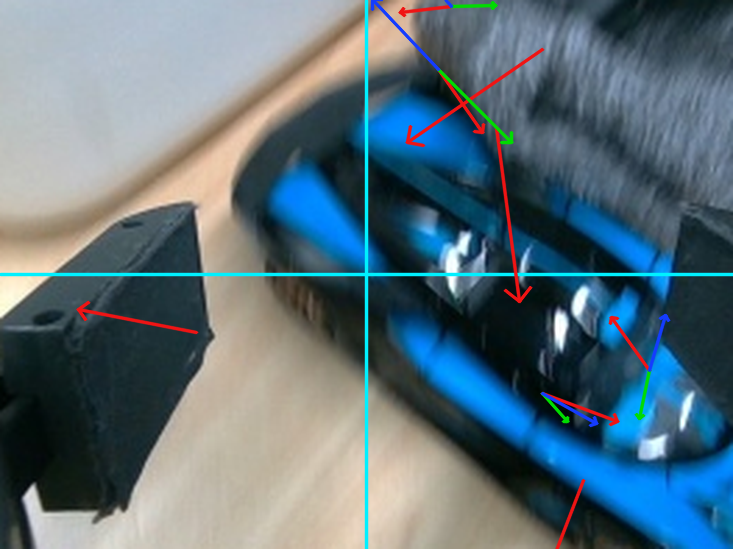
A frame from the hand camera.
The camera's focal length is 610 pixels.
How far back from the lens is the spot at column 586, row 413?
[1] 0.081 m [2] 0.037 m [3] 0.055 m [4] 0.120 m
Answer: 4
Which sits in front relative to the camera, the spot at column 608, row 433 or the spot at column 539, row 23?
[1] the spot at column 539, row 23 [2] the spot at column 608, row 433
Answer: 2
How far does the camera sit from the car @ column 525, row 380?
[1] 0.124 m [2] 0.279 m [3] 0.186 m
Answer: 1
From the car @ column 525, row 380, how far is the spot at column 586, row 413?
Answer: 0.013 m
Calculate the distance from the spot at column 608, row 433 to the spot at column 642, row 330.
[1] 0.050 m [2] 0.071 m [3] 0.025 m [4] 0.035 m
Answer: 3
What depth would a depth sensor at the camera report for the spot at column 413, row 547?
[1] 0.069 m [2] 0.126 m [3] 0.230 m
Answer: 2
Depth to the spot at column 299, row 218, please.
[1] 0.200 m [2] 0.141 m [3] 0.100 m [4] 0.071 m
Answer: 2
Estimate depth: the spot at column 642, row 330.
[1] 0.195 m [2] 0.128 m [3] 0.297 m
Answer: 2
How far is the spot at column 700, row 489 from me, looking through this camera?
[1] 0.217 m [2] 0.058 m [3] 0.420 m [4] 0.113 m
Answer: 4
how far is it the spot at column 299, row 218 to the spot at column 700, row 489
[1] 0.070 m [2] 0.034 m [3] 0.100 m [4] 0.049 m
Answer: 3
